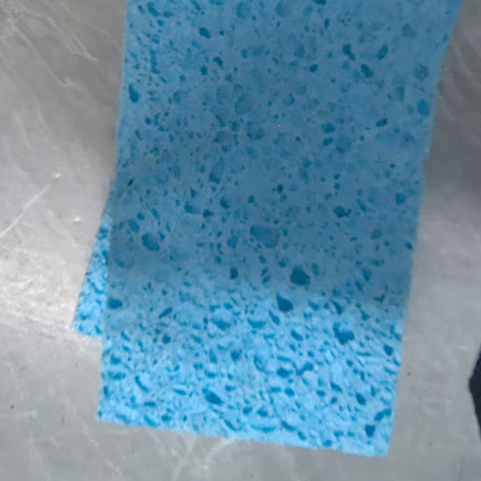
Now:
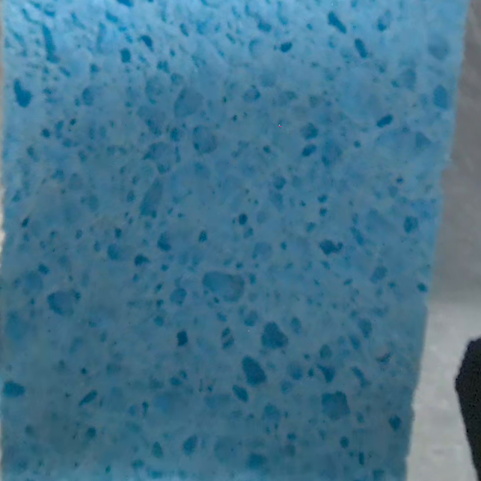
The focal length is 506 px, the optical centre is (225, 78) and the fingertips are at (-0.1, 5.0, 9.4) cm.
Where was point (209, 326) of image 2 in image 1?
[253, 265]
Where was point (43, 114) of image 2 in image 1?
[147, 108]
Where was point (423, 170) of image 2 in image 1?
[409, 160]
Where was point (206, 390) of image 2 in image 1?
[250, 313]
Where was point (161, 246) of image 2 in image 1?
[221, 204]
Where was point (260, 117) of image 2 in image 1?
[294, 116]
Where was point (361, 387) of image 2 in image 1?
[363, 320]
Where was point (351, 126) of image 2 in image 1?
[358, 125]
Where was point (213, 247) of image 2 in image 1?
[258, 207]
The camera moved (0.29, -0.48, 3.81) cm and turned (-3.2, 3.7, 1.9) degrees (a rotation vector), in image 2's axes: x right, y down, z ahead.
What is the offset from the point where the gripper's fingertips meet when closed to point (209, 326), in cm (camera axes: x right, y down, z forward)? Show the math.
In image 1: (253, 265)
Lens distortion: small
Corrected for the turn = (253, 265) rotated by (3.2, -3.7, -1.9) degrees = (226, 233)
Disparity in y = 233 - 326 = -93 px
Pixels from centre = 233 - 78 = 155 px
Depth = (focal length · move down - pixels from centre · move ahead) / disparity = (506 · (-0.48) - 155 · 3.81) / (-93) = (-242.88 - 590.55) / (-93) = -833.43 / (-93) = 9.0 cm
Right of the camera ≈ -0.3 cm
Down from the camera ≈ 4.1 cm
Offset = (right, down, depth) - fingertips = (-0.3, 4.1, 9.0) - (-0.1, 5.0, 9.4) = (-0.2, -0.9, -0.4) cm
Between the fingers? maybe
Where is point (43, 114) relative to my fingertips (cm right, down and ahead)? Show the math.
In image 1: (147, 108)
Lens distortion: small
Corrected for the turn = (147, 108) rotated by (3.2, -3.7, -1.9) degrees = (114, 83)
Disparity in x = 114 - 43 = 71 px
Pixels from centre = 114 - 225 = -111 px
Depth = (focal length · move right - pixels from centre · move ahead) / disparity = (506 · 0.29 - (-111) · 3.81) / 71 = (146.74 - (-422.91)) / 71 = 569.65 / 71 = 8.0 cm
Right of the camera = (x - centre x) · depth / focal length = (43 - 225) · 8.0 / 506 = -2.9 cm
Down from the camera = (y - centre y) · depth / focal length = (114 - 78) · 8.0 / 506 = 0.6 cm
Offset = (right, down, depth) - fingertips = (-2.9, 0.6, 8.0) - (-0.1, 5.0, 9.4) = (-2.8, -4.4, -1.4) cm
Between the fingers? no
